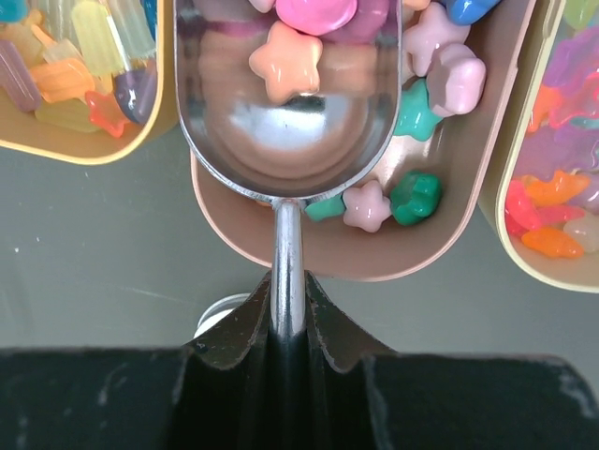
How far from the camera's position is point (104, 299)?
0.755 ft

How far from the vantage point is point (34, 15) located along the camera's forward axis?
14.4 cm

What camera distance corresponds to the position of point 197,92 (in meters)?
0.10

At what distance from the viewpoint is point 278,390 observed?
0.09m

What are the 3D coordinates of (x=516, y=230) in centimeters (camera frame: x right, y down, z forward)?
(9.0, 0.1, 15.2)

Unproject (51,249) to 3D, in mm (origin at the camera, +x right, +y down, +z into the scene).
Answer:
(-149, 13, 218)

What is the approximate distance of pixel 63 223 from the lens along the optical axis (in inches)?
8.18

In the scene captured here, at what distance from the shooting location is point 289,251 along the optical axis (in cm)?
9.5

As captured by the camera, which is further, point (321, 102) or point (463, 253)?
point (463, 253)

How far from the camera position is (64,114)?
0.16 m

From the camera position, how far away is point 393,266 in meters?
0.14

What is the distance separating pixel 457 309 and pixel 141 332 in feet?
0.64

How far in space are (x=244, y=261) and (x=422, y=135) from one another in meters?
0.11

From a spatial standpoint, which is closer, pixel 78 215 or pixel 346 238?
pixel 346 238

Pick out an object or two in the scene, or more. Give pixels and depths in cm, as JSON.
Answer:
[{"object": "metal scoop", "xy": [284, 122], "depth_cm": 10.5}, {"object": "pink tray", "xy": [374, 267], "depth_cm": 14.3}]

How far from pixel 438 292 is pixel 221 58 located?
15.5cm

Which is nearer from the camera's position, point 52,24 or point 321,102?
point 321,102

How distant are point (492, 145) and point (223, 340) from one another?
10.2 centimetres
